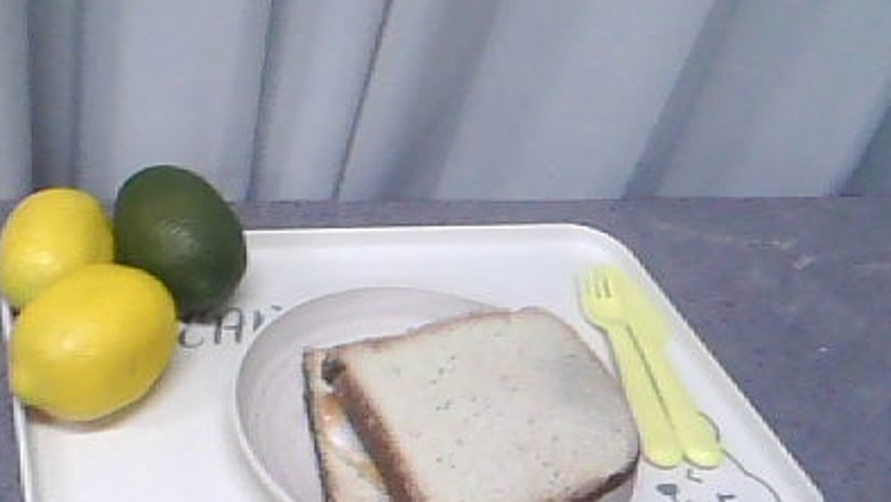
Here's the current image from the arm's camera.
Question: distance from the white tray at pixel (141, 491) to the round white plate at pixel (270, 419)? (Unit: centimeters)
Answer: 7.9 centimeters.

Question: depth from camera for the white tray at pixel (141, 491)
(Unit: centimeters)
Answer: 49.2 centimeters.

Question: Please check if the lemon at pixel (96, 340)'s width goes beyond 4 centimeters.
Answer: Yep.

